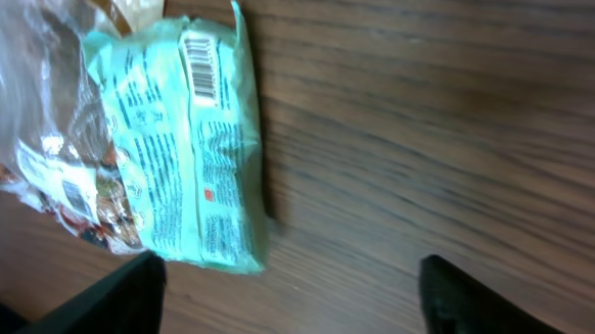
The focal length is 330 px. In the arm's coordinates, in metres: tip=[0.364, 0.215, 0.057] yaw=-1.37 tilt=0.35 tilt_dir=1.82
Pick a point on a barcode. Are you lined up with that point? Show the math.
Barcode: pixel (198, 47)
Where the gripper would land: (348, 169)
Offset right in the picture ≈ -0.059 m
Offset up in the picture ≈ 0.053 m
Picture right, in the arm's axes = (cos(yaw), sin(yaw)) = (cos(-1.37), sin(-1.37)) = (0.199, -0.980)
Picture up, in the arm's axes = (-sin(yaw), cos(yaw)) = (0.980, 0.199)
Move = offset right × picture right + offset up × picture up = -0.059 × (0.199, -0.980) + 0.053 × (0.980, 0.199) = (0.040, 0.068) m
New position = tip + move = (0.364, 0.215) + (0.040, 0.068) = (0.404, 0.283) m
Distance to move = √(0.040² + 0.068²) = 0.079 m
Lined up (within 0.02 m)? 0.079 ≥ 0.02, so no
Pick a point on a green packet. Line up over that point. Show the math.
Green packet: pixel (172, 74)
Where the gripper would land: (348, 169)
Offset right in the picture ≈ -0.071 m
Offset up in the picture ≈ 0.042 m
Picture right, in the arm's axes = (cos(yaw), sin(yaw)) = (cos(-1.37), sin(-1.37)) = (0.199, -0.980)
Picture up, in the arm's axes = (-sin(yaw), cos(yaw)) = (0.980, 0.199)
Move = offset right × picture right + offset up × picture up = -0.071 × (0.199, -0.980) + 0.042 × (0.980, 0.199) = (0.027, 0.078) m
New position = tip + move = (0.364, 0.215) + (0.027, 0.078) = (0.391, 0.293) m
Distance to move = √(0.027² + 0.078²) = 0.083 m
Lined up before the move (within 0.02 m)? 0.083 ≥ 0.02, so no
